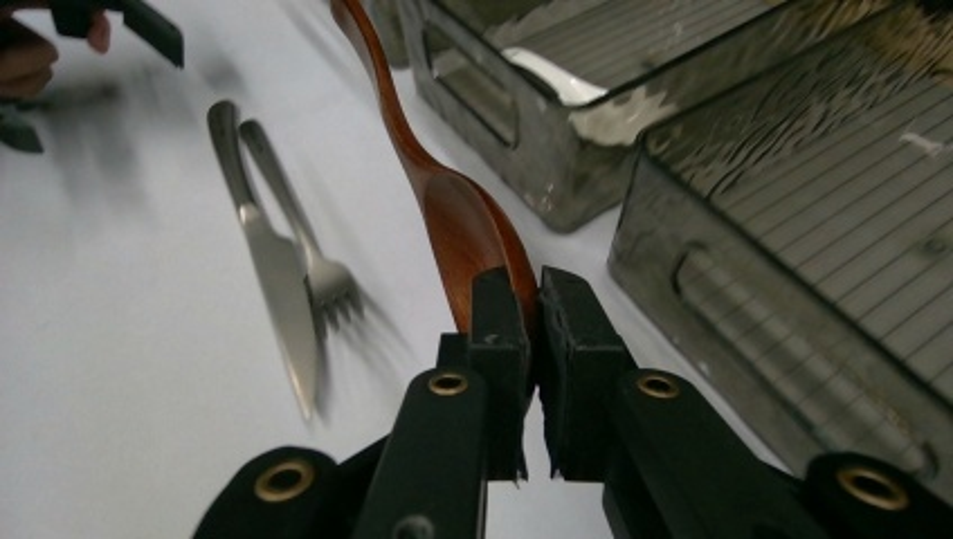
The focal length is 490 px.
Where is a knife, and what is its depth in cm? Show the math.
Pixel: (273, 250)
Edge pixels: (254, 263), (295, 250)
Span in the image = √((295 − 254)² + (263 − 250)²) = 43 px
True span ≈ 2.1 cm
Depth = focal length × true span ÷ span in the image = 490 × 2.1 ÷ 43 = 23.9 cm
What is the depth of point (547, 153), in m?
0.203
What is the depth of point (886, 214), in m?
0.227
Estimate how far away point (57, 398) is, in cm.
21.4
